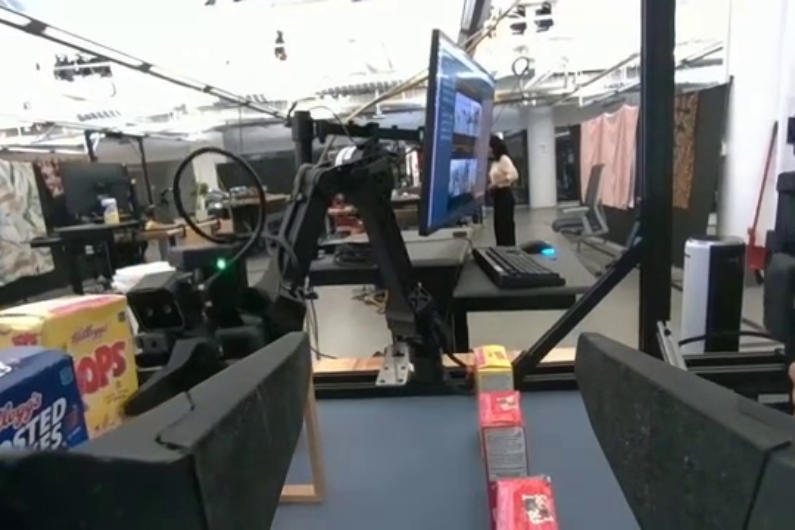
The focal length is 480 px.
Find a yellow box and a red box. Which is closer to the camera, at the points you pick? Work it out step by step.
Yellow box: at (78, 324), depth ≈ 31.1 cm
Red box: at (523, 495), depth ≈ 34.9 cm
Compare the depths: 31.1 < 34.9
Closer: yellow box
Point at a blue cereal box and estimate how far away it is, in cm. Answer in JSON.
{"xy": [3, 402], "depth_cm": 18.9}
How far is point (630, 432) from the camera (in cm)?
8.5
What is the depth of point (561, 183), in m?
5.11
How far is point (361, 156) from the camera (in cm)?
63.2
